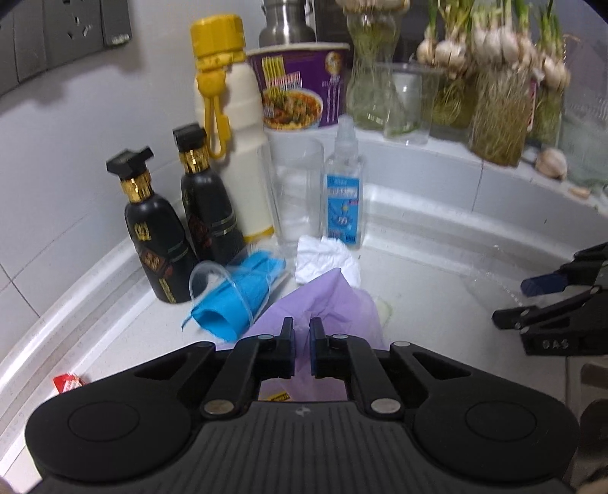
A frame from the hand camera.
**Question:** Of the spot at pixel 171,391 and the noodle cup at 300,86, is the latter farther from the camera? (yes/no)
**Answer:** Yes

**Question:** What is the distance between the camera and the crumpled white tissue at 326,260?
**Answer:** 24.8 centimeters

**Question:** What depth does the camera see the spot at pixel 85,289 at?
**Answer:** 20.2 centimeters

**Question:** Looking at this photo, is the spray bottle at 344,190 farther from the camera than the purple plastic bag at 323,307? (yes/no)
**Answer:** Yes

